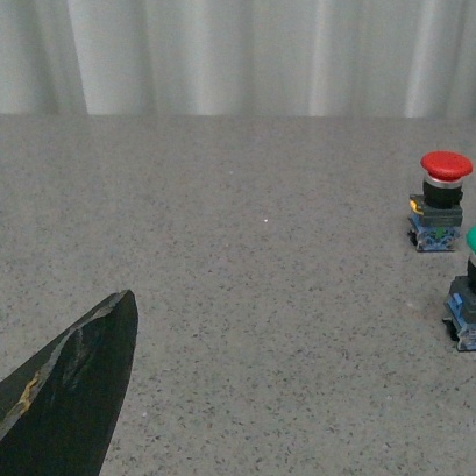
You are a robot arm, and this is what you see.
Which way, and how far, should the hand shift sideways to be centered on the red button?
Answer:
11.7 cm right
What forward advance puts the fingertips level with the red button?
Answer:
23.4 cm
